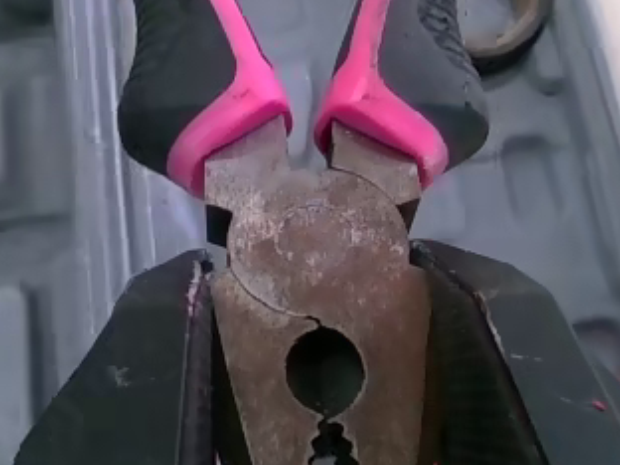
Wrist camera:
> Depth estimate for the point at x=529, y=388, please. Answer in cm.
6.6 cm.
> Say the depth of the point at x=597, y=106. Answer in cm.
20.0 cm.
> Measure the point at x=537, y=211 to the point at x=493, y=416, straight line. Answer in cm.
13.9 cm.
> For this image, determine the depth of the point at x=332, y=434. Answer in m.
0.083 m.
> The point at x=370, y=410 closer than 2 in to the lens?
Nope.
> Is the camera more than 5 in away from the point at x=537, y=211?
Yep.
